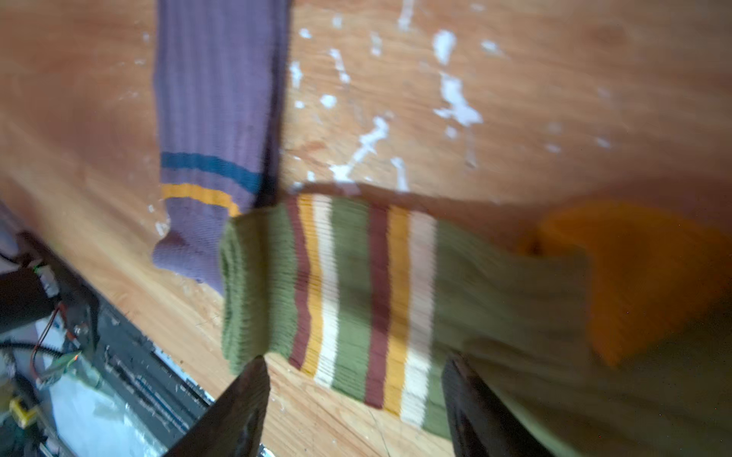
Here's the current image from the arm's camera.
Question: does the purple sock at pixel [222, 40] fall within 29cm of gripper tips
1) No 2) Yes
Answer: 2

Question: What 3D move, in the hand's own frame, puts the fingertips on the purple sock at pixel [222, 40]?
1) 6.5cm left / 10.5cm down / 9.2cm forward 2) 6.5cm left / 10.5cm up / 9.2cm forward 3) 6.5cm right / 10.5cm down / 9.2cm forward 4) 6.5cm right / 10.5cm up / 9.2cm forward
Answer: 2

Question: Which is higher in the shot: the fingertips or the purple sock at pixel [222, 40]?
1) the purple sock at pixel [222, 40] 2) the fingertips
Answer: 1

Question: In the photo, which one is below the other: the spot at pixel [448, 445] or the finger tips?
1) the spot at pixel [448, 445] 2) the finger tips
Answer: 1

